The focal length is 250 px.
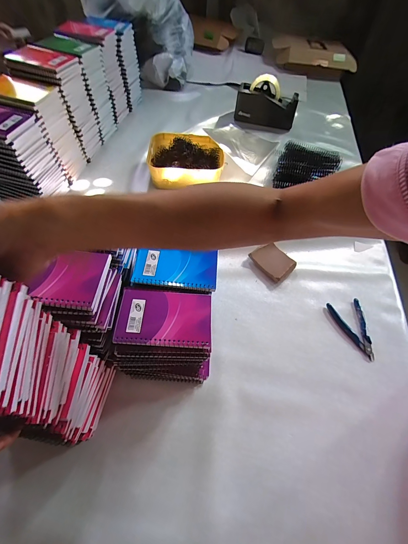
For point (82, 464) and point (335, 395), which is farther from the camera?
point (335, 395)

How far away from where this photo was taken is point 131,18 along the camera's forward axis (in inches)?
34.84

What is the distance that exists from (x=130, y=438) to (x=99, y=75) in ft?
2.876

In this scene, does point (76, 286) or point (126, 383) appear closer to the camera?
point (76, 286)

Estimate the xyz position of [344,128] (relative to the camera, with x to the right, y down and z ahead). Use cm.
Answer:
(52.8, -53.9, 95.7)

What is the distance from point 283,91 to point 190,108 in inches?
18.18

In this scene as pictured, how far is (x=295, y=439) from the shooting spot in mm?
397

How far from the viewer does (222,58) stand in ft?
4.032

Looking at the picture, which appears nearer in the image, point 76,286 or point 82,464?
point 76,286

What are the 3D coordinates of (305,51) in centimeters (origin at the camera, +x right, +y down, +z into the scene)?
(48.8, -106.2, 122.6)

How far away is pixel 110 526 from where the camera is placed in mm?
327

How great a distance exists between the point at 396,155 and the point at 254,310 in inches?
14.55

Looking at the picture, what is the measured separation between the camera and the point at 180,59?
1015 millimetres

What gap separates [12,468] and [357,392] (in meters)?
0.533

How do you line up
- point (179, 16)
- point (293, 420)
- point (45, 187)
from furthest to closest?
point (179, 16)
point (45, 187)
point (293, 420)

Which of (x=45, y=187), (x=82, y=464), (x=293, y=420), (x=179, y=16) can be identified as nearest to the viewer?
(x=82, y=464)

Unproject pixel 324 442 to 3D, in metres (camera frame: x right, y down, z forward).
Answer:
(0.186, 0.264, 0.395)

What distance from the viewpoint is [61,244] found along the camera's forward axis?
217 mm

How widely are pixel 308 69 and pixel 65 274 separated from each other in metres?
1.483

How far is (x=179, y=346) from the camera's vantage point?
13.70 inches

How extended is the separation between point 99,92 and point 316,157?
0.651 m

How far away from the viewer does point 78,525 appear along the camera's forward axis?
1.068 ft

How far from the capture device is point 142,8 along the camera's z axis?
865mm
